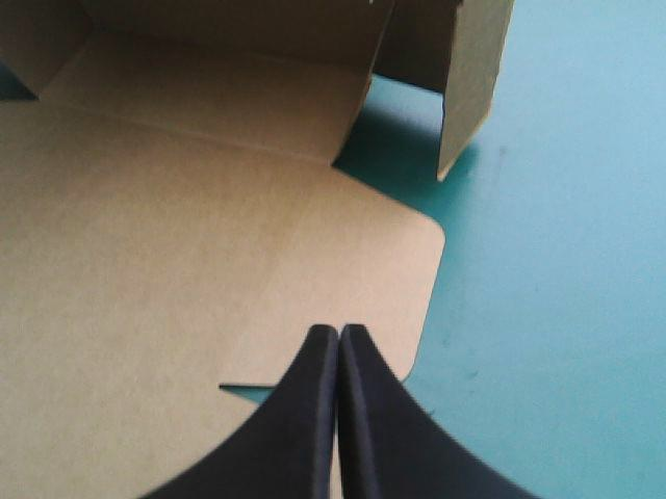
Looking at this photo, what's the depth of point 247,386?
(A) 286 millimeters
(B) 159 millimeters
(A) 286 millimeters
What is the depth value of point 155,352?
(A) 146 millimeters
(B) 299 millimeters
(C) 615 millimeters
(B) 299 millimeters
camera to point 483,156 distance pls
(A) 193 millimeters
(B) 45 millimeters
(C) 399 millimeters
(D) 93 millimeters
(C) 399 millimeters
